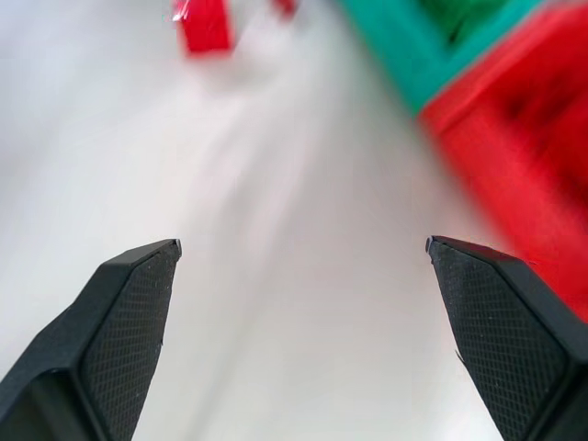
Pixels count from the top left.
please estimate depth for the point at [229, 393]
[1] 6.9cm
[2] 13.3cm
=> 2
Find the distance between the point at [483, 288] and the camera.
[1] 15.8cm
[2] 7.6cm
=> 2
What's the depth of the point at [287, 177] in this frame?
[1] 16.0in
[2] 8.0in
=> 2
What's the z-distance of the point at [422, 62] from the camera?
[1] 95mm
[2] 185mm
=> 2
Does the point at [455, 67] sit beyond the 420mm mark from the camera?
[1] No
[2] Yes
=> 1
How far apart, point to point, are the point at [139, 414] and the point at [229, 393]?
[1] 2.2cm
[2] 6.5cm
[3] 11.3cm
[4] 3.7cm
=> 2
